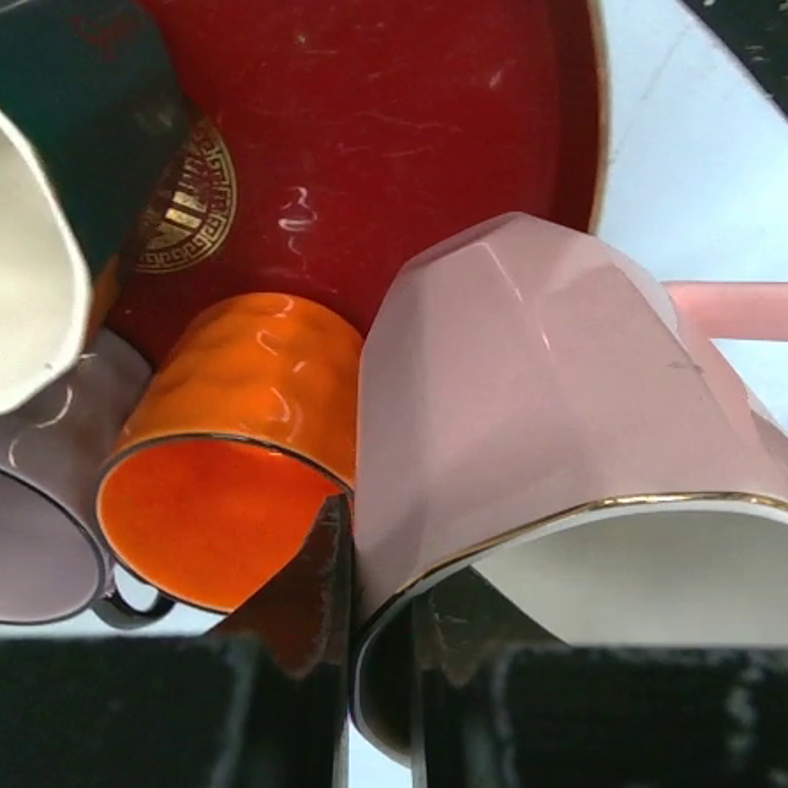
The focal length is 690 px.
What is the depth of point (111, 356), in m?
0.26
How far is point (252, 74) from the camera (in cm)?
20.7
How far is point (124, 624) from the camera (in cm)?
26.8
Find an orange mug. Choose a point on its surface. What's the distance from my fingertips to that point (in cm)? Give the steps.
Where the fingertips would meet: pixel (386, 510), depth: about 14.9 cm
Orange mug: pixel (203, 533), depth: about 24.9 cm
Ahead = object depth - fingertip depth = 24.9 - 14.9 = 10.0 cm
Right of the fingertips: about -6.7 cm
Down from the fingertips: about 2.0 cm
Distance = sqrt(ahead^2 + right^2 + down^2) = sqrt(10.0^2 + (-6.7)^2 + 2.0^2) = 12.2 cm
